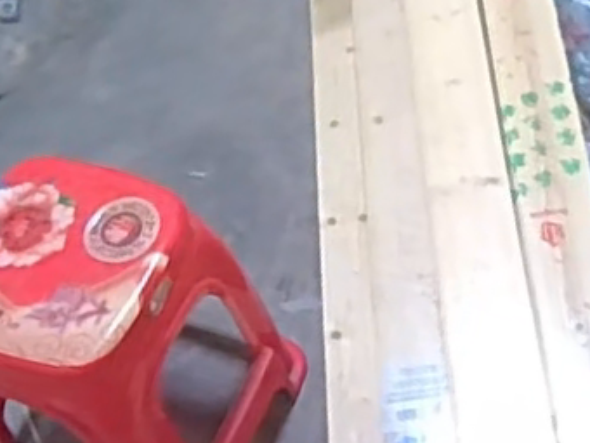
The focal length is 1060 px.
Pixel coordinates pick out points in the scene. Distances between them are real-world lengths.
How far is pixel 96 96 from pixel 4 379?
0.963 m

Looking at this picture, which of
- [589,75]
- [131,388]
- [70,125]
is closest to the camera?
[131,388]

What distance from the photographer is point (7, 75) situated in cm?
224.2

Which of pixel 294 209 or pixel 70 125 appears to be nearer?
pixel 294 209

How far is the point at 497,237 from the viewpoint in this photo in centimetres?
119.9

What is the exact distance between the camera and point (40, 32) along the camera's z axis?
228.7 centimetres

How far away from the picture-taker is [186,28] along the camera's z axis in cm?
221.6

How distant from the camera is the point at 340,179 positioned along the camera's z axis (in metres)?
1.838

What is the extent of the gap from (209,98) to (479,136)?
90.7 cm

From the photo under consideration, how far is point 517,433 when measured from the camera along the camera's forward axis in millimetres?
1092

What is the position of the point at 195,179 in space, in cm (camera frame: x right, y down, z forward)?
(-19.1, -7.9, 203.1)

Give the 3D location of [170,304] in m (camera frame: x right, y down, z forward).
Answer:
(-0.152, 0.102, 1.298)

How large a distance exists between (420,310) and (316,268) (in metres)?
0.421

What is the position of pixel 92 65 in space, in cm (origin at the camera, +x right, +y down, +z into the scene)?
(-42.3, -32.7, 223.0)

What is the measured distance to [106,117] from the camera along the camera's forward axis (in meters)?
2.157

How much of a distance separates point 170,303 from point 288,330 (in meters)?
0.472

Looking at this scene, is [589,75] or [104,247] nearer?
[104,247]

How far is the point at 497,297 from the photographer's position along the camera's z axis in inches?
45.66

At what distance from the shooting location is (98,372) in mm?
1253

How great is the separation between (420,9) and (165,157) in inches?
30.79

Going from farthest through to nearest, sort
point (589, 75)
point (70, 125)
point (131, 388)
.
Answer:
point (70, 125) → point (589, 75) → point (131, 388)

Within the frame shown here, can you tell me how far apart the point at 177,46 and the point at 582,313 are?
1224 mm
